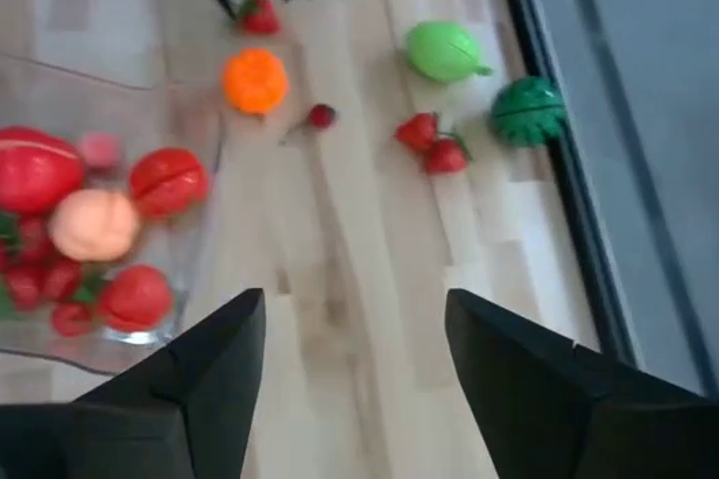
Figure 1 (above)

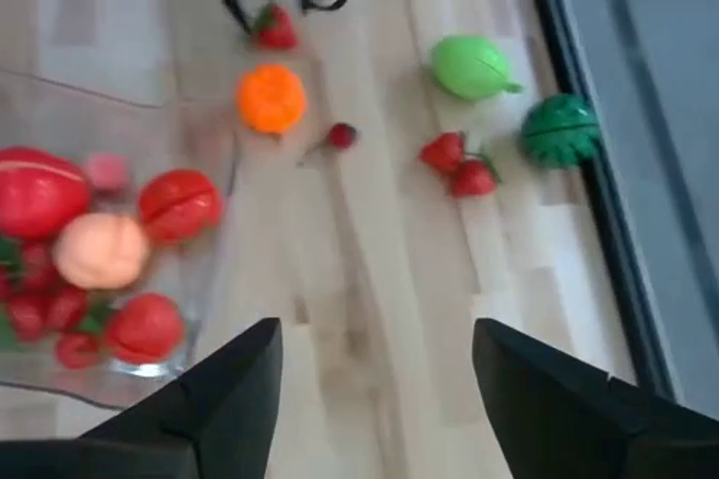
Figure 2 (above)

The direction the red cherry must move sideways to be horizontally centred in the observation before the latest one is right.
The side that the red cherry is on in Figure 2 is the left.
